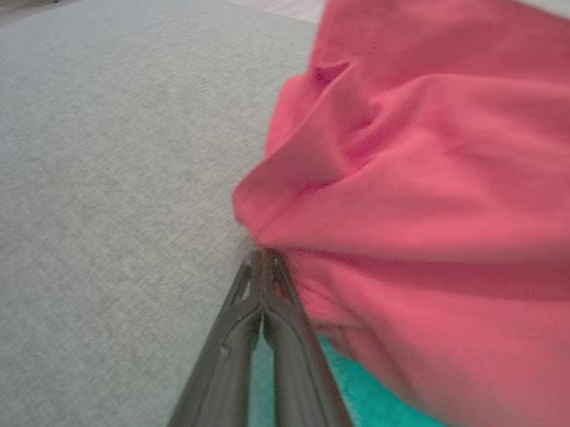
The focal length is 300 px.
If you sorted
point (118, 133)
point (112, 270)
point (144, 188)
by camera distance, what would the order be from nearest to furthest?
point (112, 270) → point (144, 188) → point (118, 133)

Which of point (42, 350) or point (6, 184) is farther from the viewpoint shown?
point (6, 184)

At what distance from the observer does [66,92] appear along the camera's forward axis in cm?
22.3

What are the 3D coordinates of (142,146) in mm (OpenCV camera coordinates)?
(-84, -39, 174)

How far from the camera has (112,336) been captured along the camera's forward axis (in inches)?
4.09

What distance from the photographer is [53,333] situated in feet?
0.344

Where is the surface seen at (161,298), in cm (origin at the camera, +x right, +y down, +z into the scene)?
(-4.9, 3.3, 11.3)

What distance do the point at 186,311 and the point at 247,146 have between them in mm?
99

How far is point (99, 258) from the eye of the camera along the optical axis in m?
0.125

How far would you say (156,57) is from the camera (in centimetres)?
26.2

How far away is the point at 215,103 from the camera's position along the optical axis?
206mm

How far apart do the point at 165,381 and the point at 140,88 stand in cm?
20.9

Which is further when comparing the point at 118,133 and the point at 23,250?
the point at 118,133

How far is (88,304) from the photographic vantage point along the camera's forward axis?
112mm

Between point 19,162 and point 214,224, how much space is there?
13.7cm

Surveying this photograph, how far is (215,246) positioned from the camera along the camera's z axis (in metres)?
0.128

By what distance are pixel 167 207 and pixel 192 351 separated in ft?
0.234

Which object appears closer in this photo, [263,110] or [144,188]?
[144,188]

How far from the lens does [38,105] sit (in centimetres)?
21.2

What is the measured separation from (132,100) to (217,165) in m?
0.102

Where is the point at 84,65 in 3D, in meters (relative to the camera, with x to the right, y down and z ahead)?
(-0.175, -0.130, 0.256)

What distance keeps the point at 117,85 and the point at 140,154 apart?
0.318ft

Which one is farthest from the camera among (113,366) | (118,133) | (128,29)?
(128,29)
